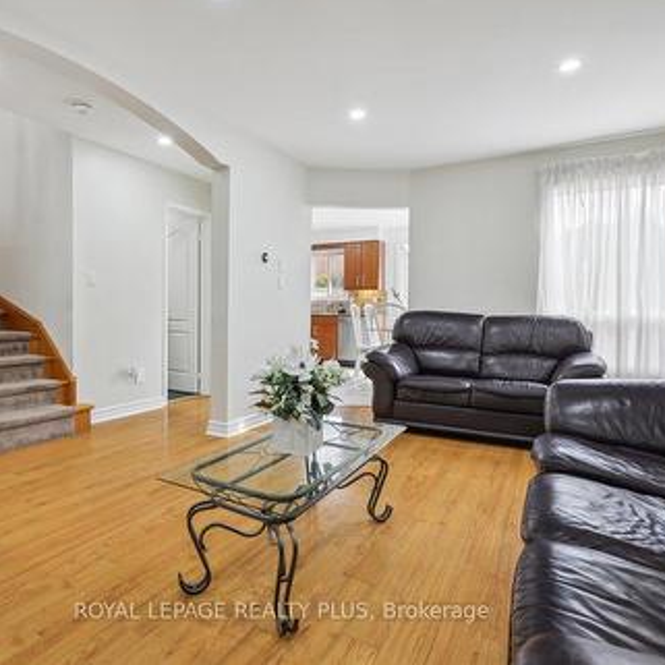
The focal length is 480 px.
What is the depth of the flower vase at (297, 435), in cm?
208.4
